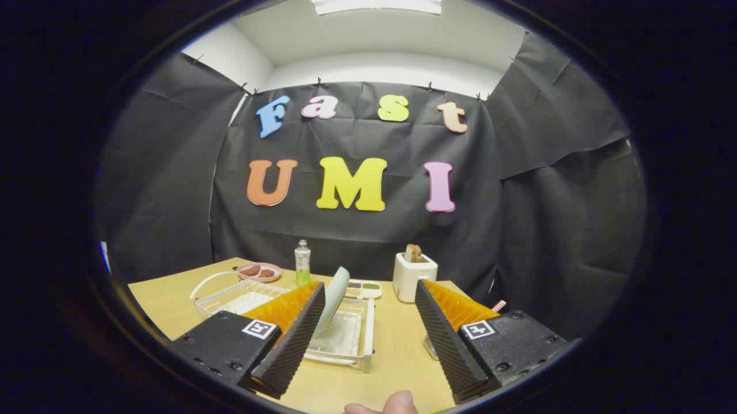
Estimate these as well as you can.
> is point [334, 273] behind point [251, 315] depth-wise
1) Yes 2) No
1
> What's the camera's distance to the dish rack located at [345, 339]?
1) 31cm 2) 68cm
1
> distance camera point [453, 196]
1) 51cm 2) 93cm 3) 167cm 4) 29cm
2
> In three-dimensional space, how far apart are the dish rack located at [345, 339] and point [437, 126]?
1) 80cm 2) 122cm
2
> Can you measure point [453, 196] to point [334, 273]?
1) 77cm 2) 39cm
1
